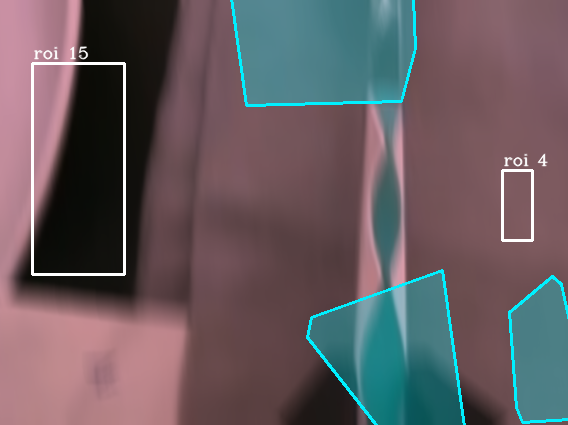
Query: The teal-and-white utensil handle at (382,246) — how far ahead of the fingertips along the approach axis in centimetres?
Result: 0.9
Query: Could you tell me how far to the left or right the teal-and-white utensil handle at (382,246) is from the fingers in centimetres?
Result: left: 0.2
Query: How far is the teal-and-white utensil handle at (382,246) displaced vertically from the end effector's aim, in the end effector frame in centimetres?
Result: up: 2.6
